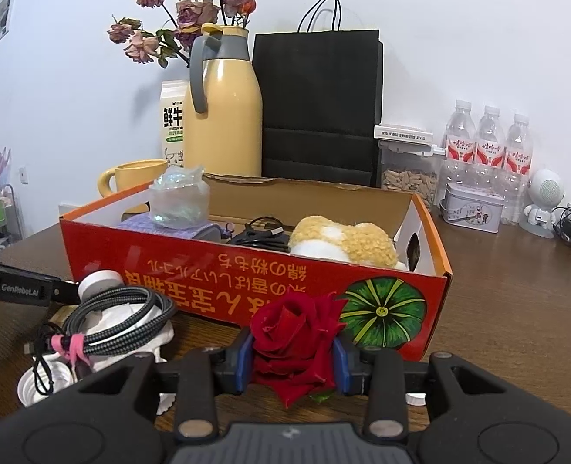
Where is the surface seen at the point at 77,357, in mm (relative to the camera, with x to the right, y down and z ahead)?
(-124, 71, 152)

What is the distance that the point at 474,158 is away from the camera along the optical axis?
0.538 m

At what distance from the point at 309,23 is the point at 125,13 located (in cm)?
62.6

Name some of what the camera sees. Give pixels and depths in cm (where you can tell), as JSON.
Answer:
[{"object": "red cardboard box", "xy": [205, 265], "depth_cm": 21.5}, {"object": "white cap", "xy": [37, 383], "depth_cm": 13.8}, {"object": "tin", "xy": [471, 208], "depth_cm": 48.8}, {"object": "black cable", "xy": [261, 232]}, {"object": "yellow-white plush toy", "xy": [344, 239], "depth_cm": 27.2}]

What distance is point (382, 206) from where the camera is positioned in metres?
0.389

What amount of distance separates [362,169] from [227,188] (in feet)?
0.828

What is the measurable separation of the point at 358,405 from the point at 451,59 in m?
0.654

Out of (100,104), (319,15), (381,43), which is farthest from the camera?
(100,104)

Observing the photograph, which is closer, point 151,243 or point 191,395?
point 191,395

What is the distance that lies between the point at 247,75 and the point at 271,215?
250 millimetres

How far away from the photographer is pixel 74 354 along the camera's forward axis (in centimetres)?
15.1

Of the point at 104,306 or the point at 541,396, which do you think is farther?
the point at 104,306

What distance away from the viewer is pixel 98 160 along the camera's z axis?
0.975 metres

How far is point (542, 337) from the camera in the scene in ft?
0.706

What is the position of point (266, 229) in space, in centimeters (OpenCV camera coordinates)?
(-2.6, -0.4, 43.9)

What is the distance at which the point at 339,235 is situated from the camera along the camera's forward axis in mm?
274

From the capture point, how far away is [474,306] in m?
0.270

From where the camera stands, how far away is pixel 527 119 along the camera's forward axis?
478mm
